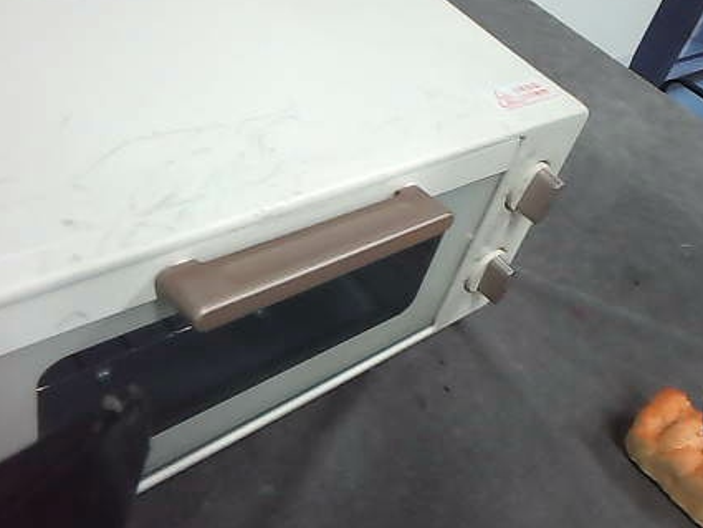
Input: Would you say pixel (535, 436) lies more than 30 centimeters from where the camera is? True or false?
Output: True
Input: Quick one: depth of pixel (609, 35)?
Output: 153.2 centimeters
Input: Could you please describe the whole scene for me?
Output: A white countertop appliance with a dark window, a brown bar across its front and two brown knobs sits on a dark grey surface. A golden-brown item that looks like bread is partly visible at the lower right. A dark shape, probably part of the gripper, shows at the lower left.
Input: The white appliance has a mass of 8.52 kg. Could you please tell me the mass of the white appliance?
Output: The white appliance has a mass of 8.52 kg.
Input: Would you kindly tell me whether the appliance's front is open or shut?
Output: It is shut.
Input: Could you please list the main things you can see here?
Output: I can see a white toaster oven, its brown handle and two knobs, a golden-brown item resembling bread, and a dark grey surface.
Input: I want to know how far the handle at (305, 257) is from the bread at (685, 459).
Output: 31.9 centimeters
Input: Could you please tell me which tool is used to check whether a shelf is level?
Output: A spirit level.
Input: Depth reading at pixel (30, 283)?
Output: 25.3 centimeters
